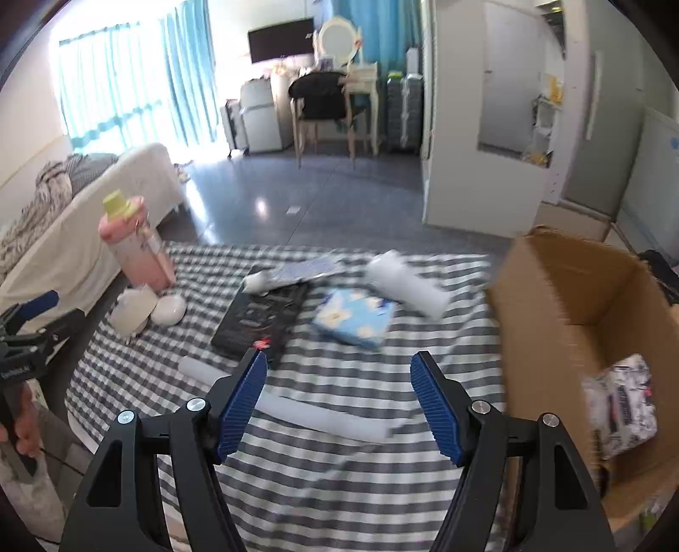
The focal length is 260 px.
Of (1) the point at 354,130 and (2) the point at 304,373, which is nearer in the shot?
(2) the point at 304,373

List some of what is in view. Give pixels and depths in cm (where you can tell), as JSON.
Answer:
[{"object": "cardboard box", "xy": [582, 297]}, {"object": "white roll", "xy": [408, 285], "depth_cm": 27.3}, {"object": "black remote", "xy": [259, 319], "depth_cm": 26.8}, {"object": "patterned packet", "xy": [624, 404]}, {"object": "checked cloth", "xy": [323, 480], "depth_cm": 16.8}, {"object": "blue tissue pack", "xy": [352, 316], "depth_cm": 26.4}]

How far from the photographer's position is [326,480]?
168 millimetres

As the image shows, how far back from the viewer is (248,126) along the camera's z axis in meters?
2.210

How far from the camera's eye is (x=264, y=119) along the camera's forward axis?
2125 millimetres

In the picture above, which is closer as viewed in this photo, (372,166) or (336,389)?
(336,389)

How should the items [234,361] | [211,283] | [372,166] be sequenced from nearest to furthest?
[234,361] → [211,283] → [372,166]

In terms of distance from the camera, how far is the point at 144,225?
27.9 centimetres

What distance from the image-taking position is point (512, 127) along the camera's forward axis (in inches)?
86.22

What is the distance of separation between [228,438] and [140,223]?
33.9 centimetres

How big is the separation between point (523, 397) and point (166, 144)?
416.4 cm

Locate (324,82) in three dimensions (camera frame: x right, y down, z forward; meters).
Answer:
(-0.101, -1.324, 1.333)

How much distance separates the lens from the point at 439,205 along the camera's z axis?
1.197m

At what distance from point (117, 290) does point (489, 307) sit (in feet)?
5.598

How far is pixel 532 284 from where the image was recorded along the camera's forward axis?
0.188m

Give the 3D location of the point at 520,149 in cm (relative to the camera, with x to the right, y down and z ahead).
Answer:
(222.3, -166.6, 232.9)

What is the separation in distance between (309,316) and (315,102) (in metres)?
1.782

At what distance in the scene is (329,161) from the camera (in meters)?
2.026
